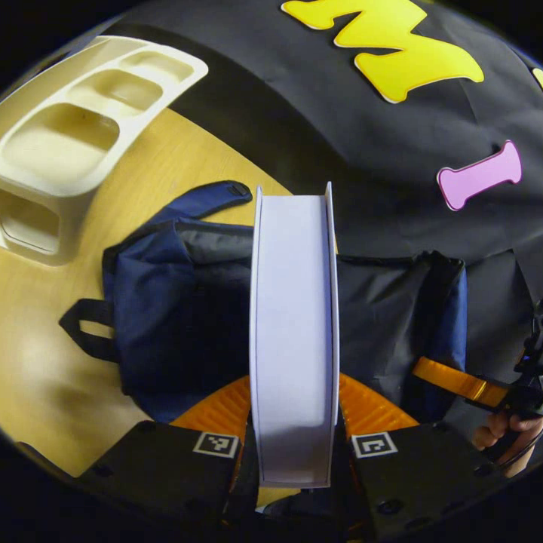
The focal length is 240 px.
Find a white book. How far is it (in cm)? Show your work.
Pixel: (292, 265)
Opposite edges: (250, 335), (338, 335)
Size in pixels = 338 - 250 = 88 px
Physical size ≈ 3.9 cm
Depth = focal length × physical size / size in pixels = 240 × 3.9 / 88 = 10.6 cm
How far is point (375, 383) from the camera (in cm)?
19.8
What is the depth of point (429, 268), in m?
0.222
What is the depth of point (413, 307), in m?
0.215
